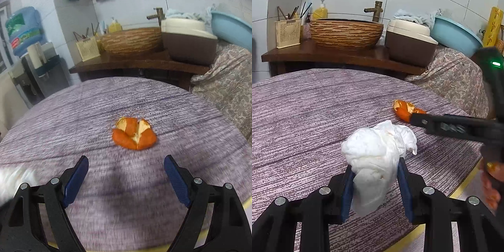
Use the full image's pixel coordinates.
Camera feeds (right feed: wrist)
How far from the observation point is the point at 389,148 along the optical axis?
4.85 inches

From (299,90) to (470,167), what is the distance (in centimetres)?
38.6

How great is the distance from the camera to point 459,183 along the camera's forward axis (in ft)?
0.663

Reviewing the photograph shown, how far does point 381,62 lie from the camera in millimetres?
600

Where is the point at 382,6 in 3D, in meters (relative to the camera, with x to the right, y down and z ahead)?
(0.033, -0.784, 0.777)

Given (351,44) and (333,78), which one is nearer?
(333,78)

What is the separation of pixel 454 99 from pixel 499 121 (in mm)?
677

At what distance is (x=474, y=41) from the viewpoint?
0.574 m

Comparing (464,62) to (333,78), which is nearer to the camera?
(333,78)

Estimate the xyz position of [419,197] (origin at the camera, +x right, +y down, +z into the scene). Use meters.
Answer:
(0.022, 0.038, 0.073)

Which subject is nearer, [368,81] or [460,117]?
[460,117]

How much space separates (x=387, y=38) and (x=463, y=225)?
656mm

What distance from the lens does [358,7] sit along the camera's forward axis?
775 mm

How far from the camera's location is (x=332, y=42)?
1.881 ft

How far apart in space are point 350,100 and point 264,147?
19.2 cm

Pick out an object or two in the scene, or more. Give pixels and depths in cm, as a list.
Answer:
- brown box (409, 44): 53.7 cm
- dark wooden counter (337, 56): 57.3 cm
- crumpled white tissue (379, 153): 11.8 cm
- woven basin (347, 34): 54.8 cm
- round table (277, 131): 21.1 cm
- cloth-covered mound (454, 76): 63.6 cm

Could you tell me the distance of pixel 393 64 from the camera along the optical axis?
60.2cm

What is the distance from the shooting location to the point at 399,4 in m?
0.765
